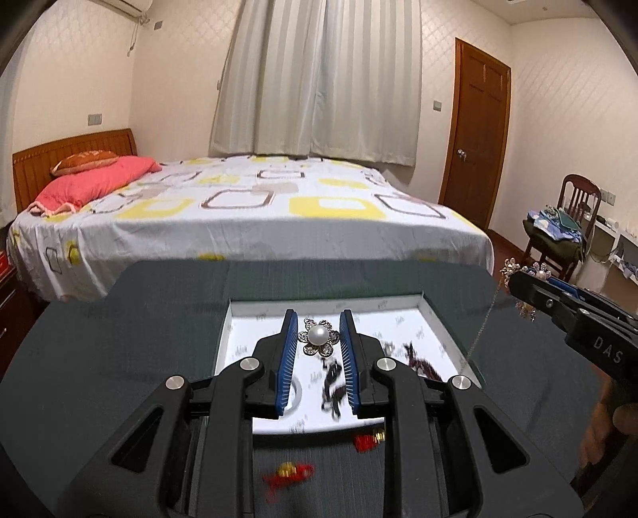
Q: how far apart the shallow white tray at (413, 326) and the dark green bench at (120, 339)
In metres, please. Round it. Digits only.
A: 0.48
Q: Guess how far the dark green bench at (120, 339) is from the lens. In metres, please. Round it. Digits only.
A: 0.28
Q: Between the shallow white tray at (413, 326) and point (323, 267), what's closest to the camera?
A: shallow white tray at (413, 326)
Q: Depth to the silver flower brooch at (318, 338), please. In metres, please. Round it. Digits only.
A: 0.12
